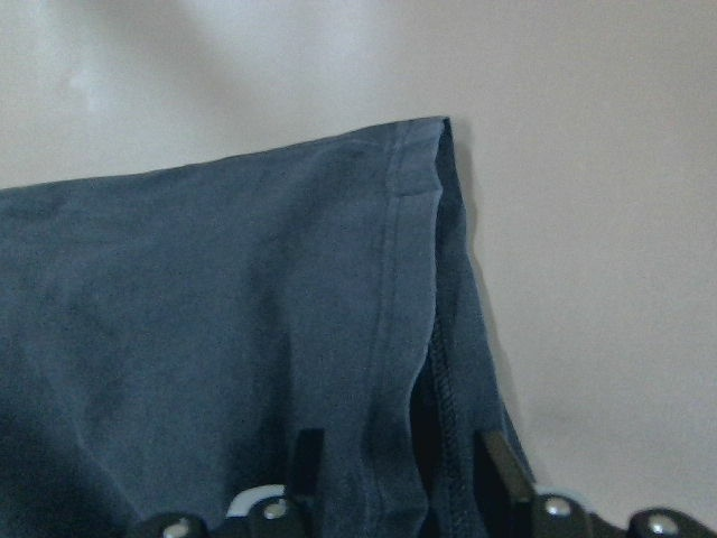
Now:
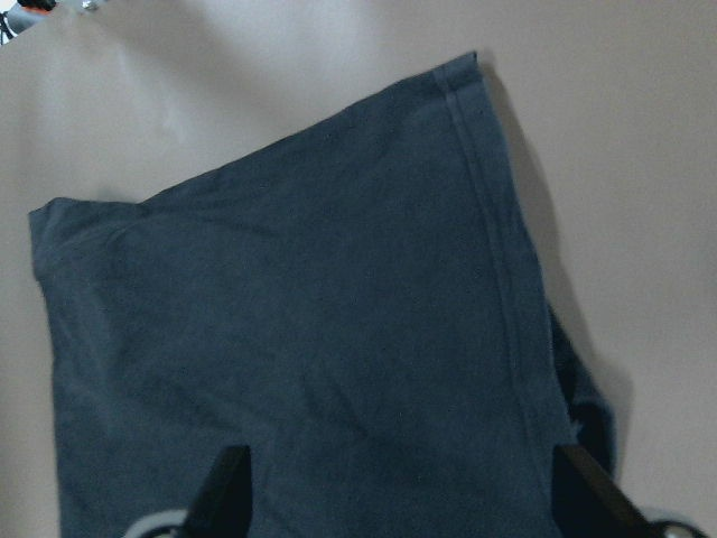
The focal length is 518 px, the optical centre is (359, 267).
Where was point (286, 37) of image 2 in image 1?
out of view
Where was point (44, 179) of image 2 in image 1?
out of view
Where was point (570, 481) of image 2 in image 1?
on the gripper
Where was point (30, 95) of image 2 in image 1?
out of view
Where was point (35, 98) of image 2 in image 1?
out of view
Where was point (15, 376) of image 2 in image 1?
out of view
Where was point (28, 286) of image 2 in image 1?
out of view
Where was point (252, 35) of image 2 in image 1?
out of view
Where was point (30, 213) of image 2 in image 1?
out of view
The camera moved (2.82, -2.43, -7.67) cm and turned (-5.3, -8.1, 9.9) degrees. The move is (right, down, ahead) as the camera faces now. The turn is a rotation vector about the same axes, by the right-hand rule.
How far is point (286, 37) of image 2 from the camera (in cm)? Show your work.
In image 1: out of view, so can't triangulate
Depth by eye ≈ 33.7 cm
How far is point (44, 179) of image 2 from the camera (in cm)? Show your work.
In image 1: out of view, so can't triangulate
Depth by eye ≈ 39.3 cm
